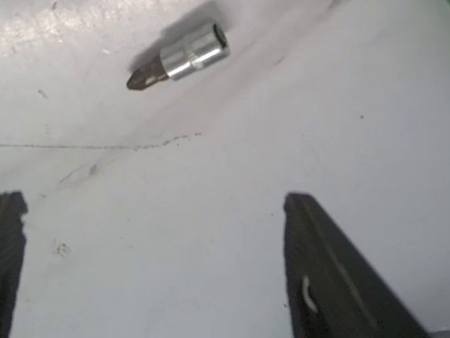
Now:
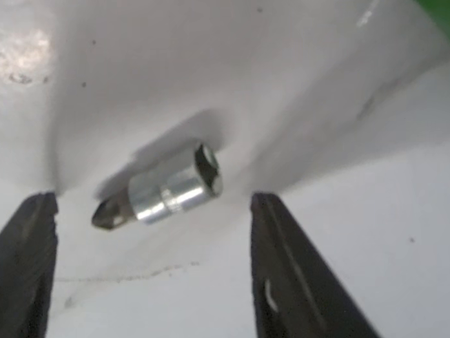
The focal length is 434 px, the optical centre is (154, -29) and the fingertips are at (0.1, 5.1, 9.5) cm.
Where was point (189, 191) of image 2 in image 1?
[209, 52]
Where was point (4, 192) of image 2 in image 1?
[61, 63]
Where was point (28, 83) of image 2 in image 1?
out of view
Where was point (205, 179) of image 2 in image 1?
[221, 44]
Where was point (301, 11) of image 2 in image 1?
out of view
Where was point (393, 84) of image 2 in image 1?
out of view
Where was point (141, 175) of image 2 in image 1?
[169, 46]
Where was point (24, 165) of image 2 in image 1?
[80, 38]
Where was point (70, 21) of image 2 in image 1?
out of view
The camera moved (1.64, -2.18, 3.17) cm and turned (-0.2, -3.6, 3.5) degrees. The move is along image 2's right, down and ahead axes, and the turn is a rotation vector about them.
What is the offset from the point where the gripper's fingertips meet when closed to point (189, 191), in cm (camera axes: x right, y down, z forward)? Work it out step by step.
Match in image 1: (209, 52)
Lens distortion: small
Corrected for the turn = (209, 52) rotated by (0.2, 3.6, -3.5) degrees = (242, 47)
Shift in y = 47 - 191 = -144 px
Pixels from centre = 47 - (-29) = 76 px
Depth = (focal length × move down - pixels from centre × move ahead) / shift = (434 × (-2.18) - 76 × 3.17) / (-144) = (-946.12 - 240.92) / (-144) = -1187.04 / (-144) = 8.2 cm
Right of the camera ≈ 0.7 cm
Down from the camera ≈ 3.9 cm
From the fingertips = (right, down, depth) - fingertips = (0.7, 3.9, 8.2) - (0.1, 5.1, 9.5) = (0.6, -1.2, -1.3) cm
Between the fingers? maybe
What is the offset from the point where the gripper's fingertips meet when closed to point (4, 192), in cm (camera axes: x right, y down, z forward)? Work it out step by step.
Match in image 1: (61, 63)
Lens distortion: small
Corrected for the turn = (61, 63) rotated by (0.2, 3.6, -3.5) degrees = (95, 65)
Shift in y = 65 - 192 = -127 px
Pixels from centre = 65 - (-29) = 94 px
Depth = (focal length × move down - pixels from centre × move ahead) / shift = (434 × (-2.18) - 94 × 3.17) / (-127) = (-946.12 - 297.98) / (-127) = -1244.1 / (-127) = 9.8 cm
Right of the camera ≈ -3.4 cm
Down from the camera ≈ 4.6 cm
From the fingertips = (right, down, depth) - fingertips = (-3.4, 4.6, 9.8) - (0.1, 5.1, 9.5) = (-3.5, -0.5, 0.3) cm
Between the fingers? maybe
